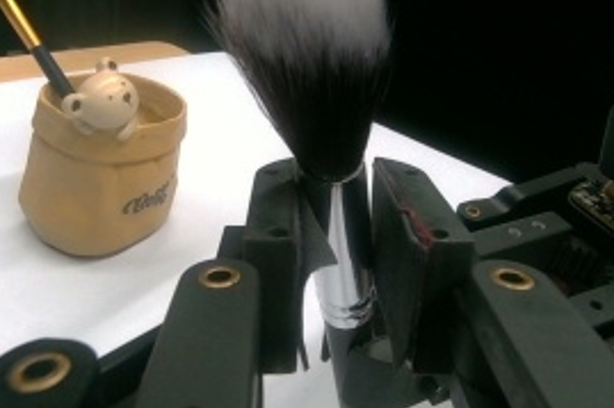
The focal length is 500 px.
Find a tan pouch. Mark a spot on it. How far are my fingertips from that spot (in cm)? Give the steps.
Where the fingertips would meet: at (330, 211), depth ≈ 11.4 cm
Tan pouch: at (97, 188), depth ≈ 24.4 cm
Forward = object depth - fingertip depth = 24.4 - 11.4 = 13.0 cm
Right of the fingertips ≈ -10.4 cm
Down from the fingertips ≈ -0.3 cm
Total distance = √(forward² + right² + down²) = √(13.0² + (-10.4)² + (-0.3)²) = 16.7 cm
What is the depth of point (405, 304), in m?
0.079
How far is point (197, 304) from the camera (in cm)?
6.3
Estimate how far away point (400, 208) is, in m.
0.081
